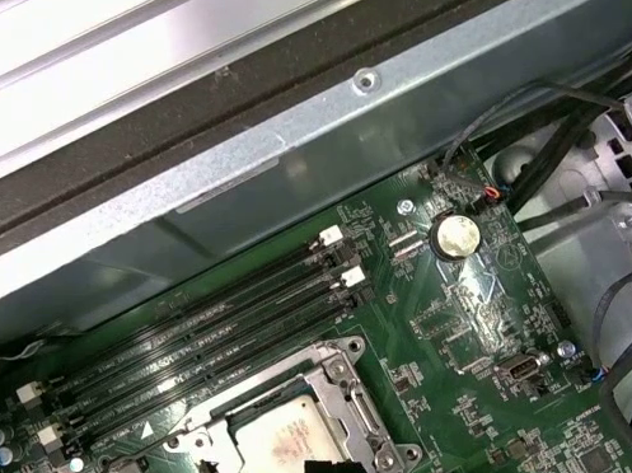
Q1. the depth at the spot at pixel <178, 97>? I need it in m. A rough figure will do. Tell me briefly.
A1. In this image, the depth of the spot at pixel <178, 97> is roughly 0.09 metres.

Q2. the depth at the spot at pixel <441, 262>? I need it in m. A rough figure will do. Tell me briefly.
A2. In this image, the depth of the spot at pixel <441, 262> is roughly 0.24 metres.

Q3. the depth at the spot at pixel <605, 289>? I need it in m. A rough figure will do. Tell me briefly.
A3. In this image, the depth of the spot at pixel <605, 289> is roughly 0.26 metres.

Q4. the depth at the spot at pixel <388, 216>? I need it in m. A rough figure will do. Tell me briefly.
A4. In this image, the depth of the spot at pixel <388, 216> is roughly 0.24 metres.

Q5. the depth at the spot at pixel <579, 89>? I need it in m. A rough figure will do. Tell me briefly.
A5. In this image, the depth of the spot at pixel <579, 89> is roughly 0.25 metres.

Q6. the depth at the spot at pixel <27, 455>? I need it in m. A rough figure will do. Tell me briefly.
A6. In this image, the depth of the spot at pixel <27, 455> is roughly 0.22 metres.

